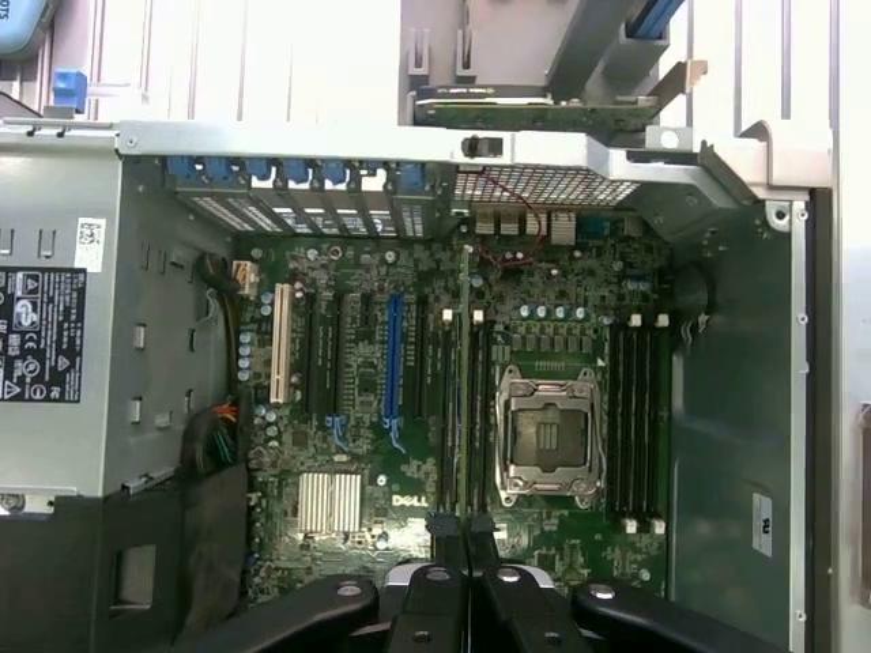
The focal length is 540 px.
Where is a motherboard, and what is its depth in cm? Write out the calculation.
Position in the image: (440, 387)
Endpoints: (254, 410), (669, 401)
Span in the image = sqrt((669 - 254)**2 + (410 - 401)**2) = 415 px
Real span ~ 30.7 cm
Depth = focal length * real span / span in the image = 540 * 30.7 / 415 = 39.9 cm
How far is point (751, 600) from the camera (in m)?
0.286
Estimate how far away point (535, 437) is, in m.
0.394
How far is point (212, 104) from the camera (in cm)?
42.4
